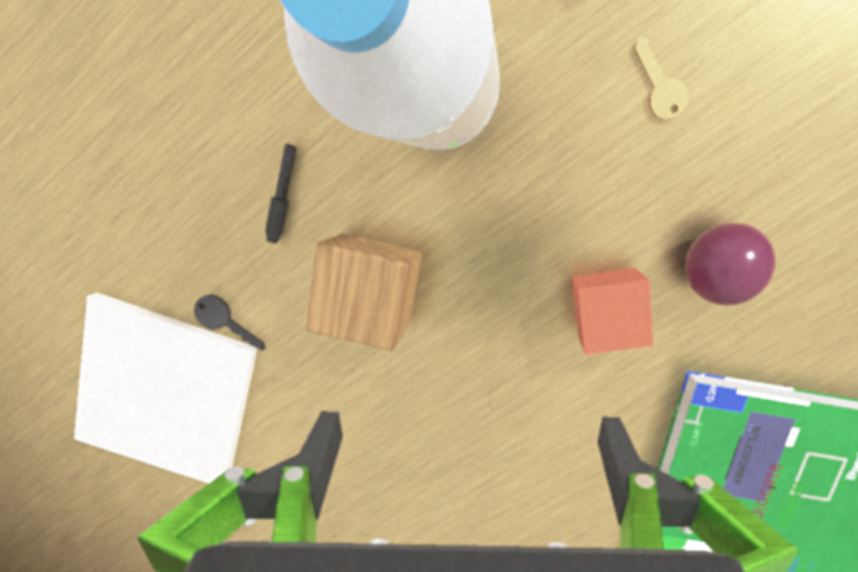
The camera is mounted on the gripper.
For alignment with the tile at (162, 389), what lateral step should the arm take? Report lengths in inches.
left: 8 inches
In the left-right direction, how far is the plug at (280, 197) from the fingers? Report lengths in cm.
left: 11 centimetres
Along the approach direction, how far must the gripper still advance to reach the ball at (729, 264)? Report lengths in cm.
12 centimetres
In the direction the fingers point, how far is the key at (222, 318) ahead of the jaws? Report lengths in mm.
165 millimetres
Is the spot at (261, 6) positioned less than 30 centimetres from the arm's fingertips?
yes
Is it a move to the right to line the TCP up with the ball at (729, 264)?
yes
